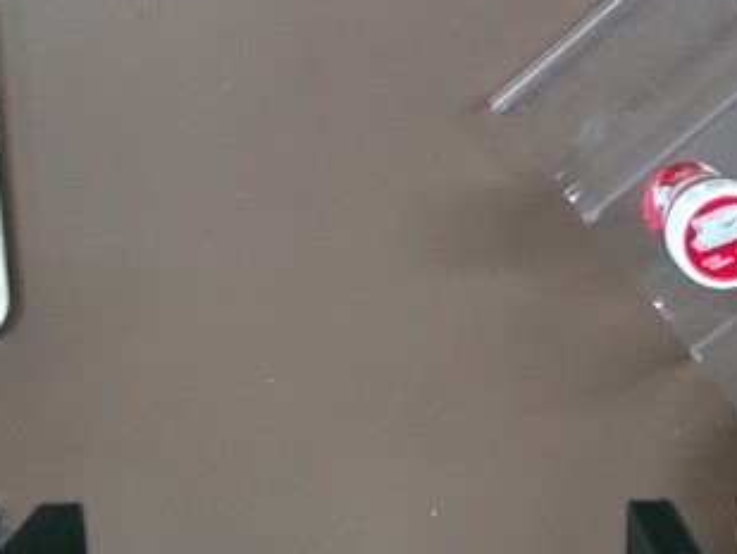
What distance is pixel (466,321) from the camera at? Say it as you would aloud.
Answer: twenty-five inches
depth of pixel (451,304)
Say it as you would aloud.
Answer: twenty-five inches
Give me the range from the camera to pixel (203,96). Say it as you would aloud.
Answer: twenty-four inches
Tell me how far into the scene pixel (89,127) sits, measured from the camera. Say it as you would aloud.
Answer: twenty-five inches
Tell me if pixel (471,323) is beyond 16 inches from the camera. True or false?
Answer: true
Find out if pixel (120,125) is farther than 10 inches from the camera
True or false?
Answer: true
How far from the camera would you say pixel (425,466) is? Say it as you would aloud.
Answer: twenty-seven inches
